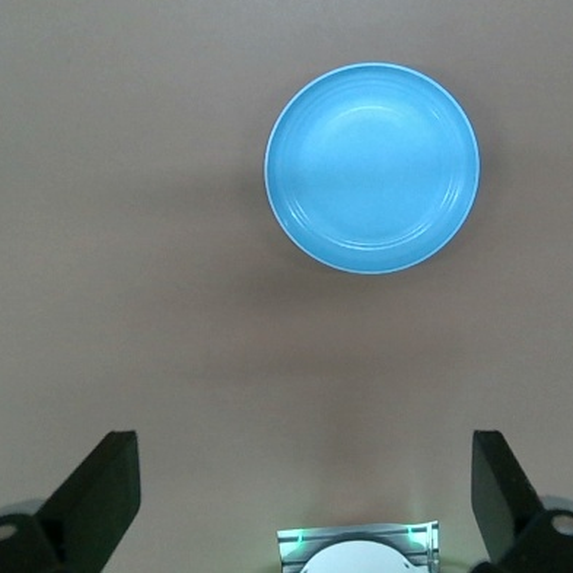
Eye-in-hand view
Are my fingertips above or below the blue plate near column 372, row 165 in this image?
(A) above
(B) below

B

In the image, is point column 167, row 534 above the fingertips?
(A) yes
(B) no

B

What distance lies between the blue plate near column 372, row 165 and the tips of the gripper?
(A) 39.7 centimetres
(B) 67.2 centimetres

A

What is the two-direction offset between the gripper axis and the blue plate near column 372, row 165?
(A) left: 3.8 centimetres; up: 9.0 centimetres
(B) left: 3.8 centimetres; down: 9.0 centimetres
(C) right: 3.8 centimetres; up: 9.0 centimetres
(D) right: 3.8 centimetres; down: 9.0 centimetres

C

